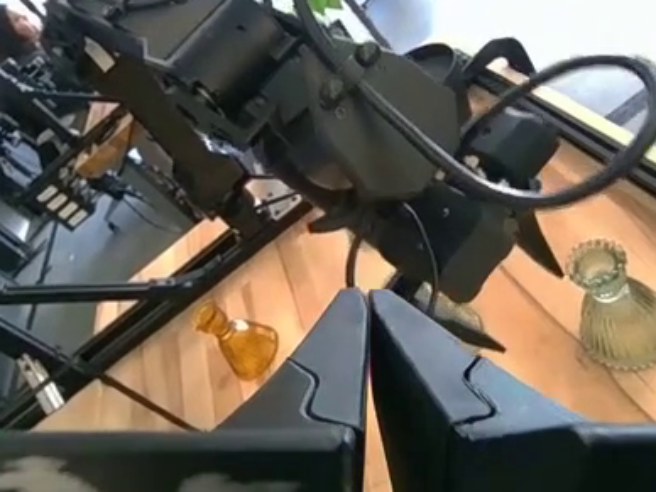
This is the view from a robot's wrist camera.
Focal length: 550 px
Prompt: how far the point at <538, 320> from the point at <372, 242>
Options: 0.14 m | 0.53 m | 0.22 m | 0.34 m
Response: 0.22 m

Prompt: What's the distance from my viewpoint to the point at <638, 269>?
Options: 1.23 m | 0.45 m | 0.74 m
Response: 0.45 m

Prompt: Identify the one closer to the camera: the point at <460, 34> or the point at <538, 320>.
Options: the point at <460, 34> | the point at <538, 320>
Response: the point at <538, 320>

Prompt: At what distance from the camera does the point at <372, 242> appear?
Options: 0.96 m | 1.64 m | 0.33 m | 0.56 m
Response: 0.33 m

Prompt: What's the distance from my viewpoint to the point at <391, 75>?
Options: 0.24 m | 0.34 m
Response: 0.24 m

Prompt: How much distance lies between the point at <391, 75> and the point at <638, 269>, point to point?
Options: 0.32 m | 0.18 m
Response: 0.32 m

